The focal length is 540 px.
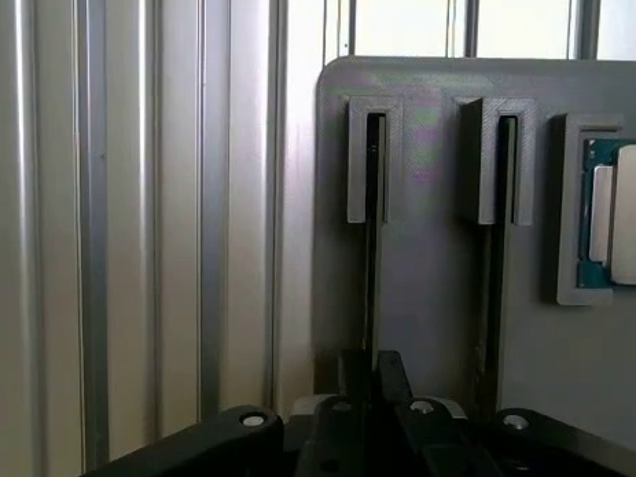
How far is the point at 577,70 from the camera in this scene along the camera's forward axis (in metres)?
0.163

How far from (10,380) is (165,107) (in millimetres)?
106

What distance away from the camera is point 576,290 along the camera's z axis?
16.2 centimetres

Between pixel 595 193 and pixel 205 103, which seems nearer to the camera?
pixel 595 193

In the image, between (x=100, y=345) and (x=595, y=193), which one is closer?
(x=595, y=193)

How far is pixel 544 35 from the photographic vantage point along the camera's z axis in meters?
0.170

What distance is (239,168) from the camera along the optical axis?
176 millimetres

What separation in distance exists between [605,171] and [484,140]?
41 mm

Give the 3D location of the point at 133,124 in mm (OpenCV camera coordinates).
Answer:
(-60, -37, 175)

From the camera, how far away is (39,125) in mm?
176

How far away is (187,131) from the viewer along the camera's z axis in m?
0.175

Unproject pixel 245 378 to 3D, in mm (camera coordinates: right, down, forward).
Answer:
(-24, 47, 184)

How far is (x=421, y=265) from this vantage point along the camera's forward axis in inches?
6.76

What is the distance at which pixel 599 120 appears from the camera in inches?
6.10

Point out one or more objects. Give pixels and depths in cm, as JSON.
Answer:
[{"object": "ram", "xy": [368, 276], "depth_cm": 16.8}, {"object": "grey holder", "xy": [437, 330], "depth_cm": 17.4}]

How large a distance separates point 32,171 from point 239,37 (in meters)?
0.082

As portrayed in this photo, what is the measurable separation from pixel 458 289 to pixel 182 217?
93mm
